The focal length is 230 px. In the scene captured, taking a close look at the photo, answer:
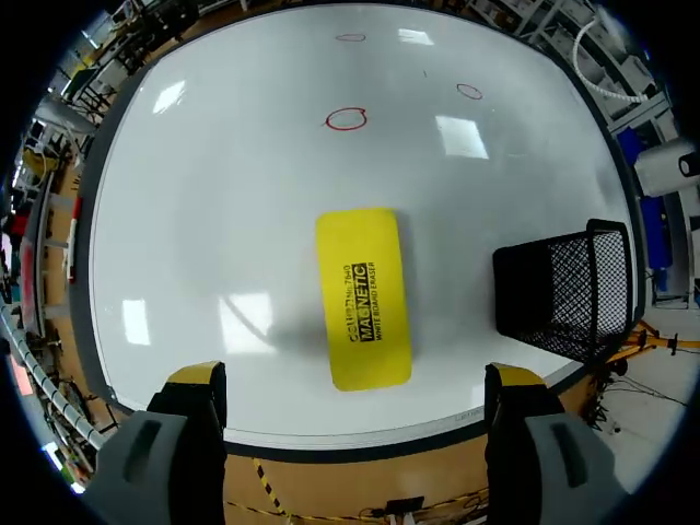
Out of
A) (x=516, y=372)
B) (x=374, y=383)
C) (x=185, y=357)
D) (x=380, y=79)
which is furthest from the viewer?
(x=380, y=79)

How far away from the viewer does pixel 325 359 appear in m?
0.155

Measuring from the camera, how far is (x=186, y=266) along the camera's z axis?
155 mm

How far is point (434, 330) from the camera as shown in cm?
15.8

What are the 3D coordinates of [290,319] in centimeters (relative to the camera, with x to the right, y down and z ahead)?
(-4.6, 3.7, 15.6)

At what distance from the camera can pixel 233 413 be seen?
14.9 centimetres

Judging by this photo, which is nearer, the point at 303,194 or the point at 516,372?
the point at 516,372

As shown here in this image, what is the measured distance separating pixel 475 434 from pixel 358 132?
29.5 cm

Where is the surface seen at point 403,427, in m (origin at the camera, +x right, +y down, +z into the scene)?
(0.039, 0.130, 0.153)

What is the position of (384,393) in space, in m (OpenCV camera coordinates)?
(0.022, 0.094, 0.154)

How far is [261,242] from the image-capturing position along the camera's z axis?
15.8cm

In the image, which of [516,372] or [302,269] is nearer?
[516,372]

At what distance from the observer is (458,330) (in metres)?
0.159

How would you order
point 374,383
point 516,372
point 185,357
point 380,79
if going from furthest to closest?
point 380,79
point 185,357
point 374,383
point 516,372

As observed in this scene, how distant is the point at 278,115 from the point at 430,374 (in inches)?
9.90

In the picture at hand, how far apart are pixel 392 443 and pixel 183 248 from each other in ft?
0.793

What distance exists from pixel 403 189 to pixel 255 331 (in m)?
0.152

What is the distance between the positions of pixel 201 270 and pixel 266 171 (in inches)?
3.73

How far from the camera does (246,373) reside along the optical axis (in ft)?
0.498

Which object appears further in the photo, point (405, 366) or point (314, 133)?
point (314, 133)

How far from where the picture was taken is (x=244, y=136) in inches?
6.41

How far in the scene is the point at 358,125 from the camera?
166 millimetres

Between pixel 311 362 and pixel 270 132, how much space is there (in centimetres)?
18.8
